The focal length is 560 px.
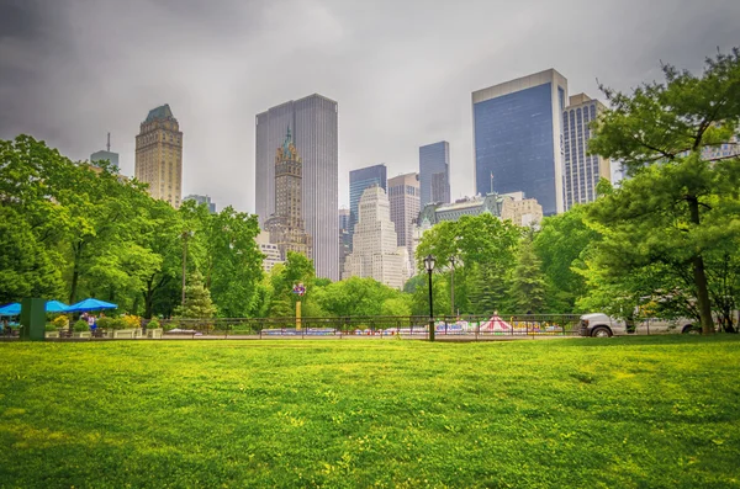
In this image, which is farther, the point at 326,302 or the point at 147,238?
the point at 326,302

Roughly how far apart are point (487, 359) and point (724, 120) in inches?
493

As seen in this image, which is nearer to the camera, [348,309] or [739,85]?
[739,85]

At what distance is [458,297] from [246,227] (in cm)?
2594

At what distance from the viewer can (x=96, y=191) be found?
38750 mm

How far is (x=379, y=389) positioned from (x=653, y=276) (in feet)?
43.6

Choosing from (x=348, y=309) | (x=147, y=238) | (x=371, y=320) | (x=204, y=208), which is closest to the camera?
(x=371, y=320)

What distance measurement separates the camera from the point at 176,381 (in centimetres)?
1128

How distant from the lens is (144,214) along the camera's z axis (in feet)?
143

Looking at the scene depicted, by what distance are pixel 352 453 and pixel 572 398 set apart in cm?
436

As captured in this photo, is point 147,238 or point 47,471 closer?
point 47,471

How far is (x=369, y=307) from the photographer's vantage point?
72.5 metres

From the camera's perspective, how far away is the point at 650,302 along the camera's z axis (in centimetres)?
2048

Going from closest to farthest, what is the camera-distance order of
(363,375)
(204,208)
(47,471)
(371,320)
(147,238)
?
(47,471)
(363,375)
(371,320)
(147,238)
(204,208)

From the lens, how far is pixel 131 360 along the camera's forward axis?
13711 mm

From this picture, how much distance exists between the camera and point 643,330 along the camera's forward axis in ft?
90.4

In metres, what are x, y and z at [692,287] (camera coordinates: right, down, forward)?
(11.08, 1.48, 19.16)

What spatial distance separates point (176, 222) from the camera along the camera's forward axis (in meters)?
48.1

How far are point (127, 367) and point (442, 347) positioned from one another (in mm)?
8921

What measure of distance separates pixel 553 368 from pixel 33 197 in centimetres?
2866

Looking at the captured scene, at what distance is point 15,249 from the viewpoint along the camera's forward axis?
30.0 metres

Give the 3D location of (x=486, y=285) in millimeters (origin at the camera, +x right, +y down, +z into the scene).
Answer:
(12205, 4262, 58406)

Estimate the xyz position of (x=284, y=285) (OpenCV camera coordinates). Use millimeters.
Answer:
(-10517, 4994, 68438)
